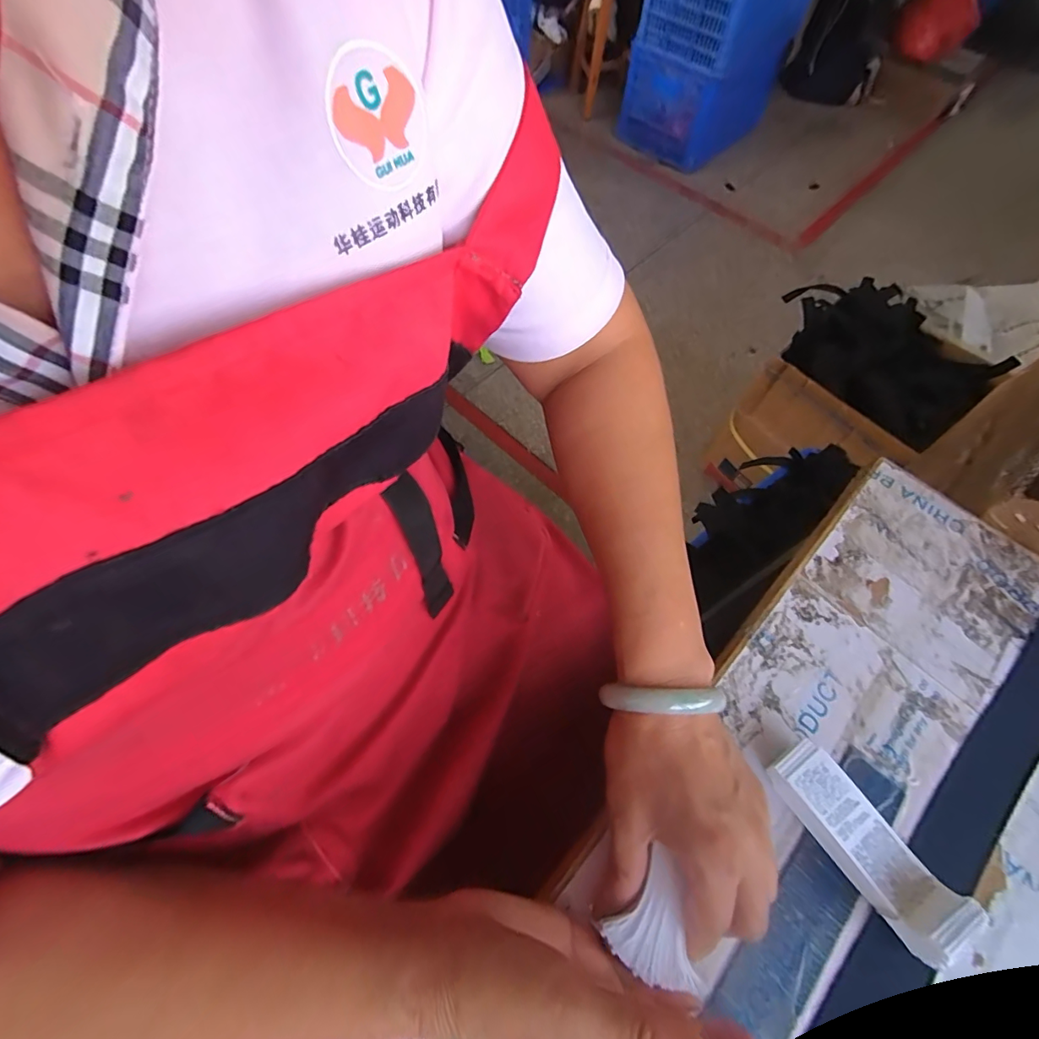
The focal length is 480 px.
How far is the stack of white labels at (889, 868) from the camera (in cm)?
27.3
